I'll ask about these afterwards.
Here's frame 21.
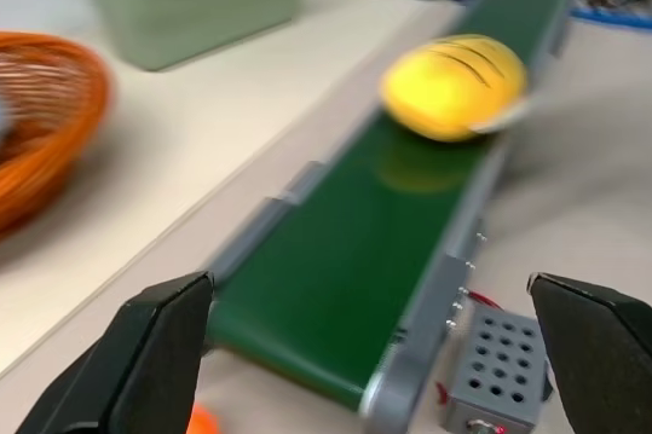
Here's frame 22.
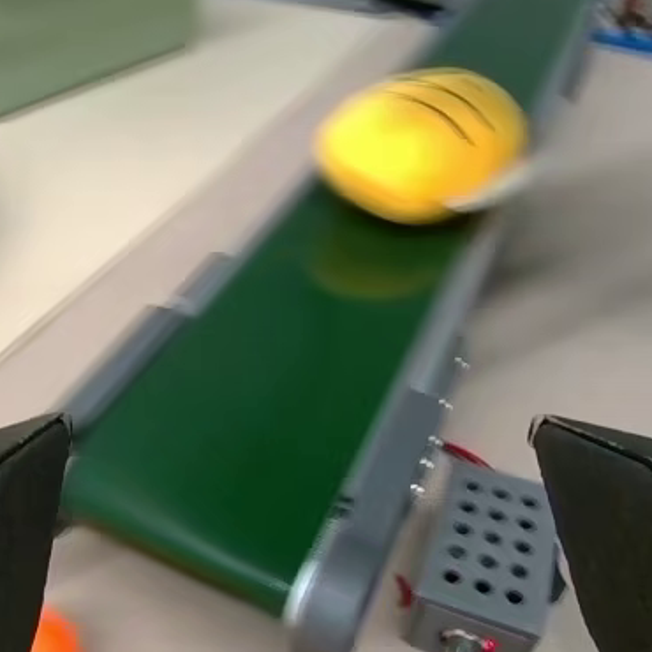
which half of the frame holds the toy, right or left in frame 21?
right

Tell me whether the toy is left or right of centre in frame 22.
right

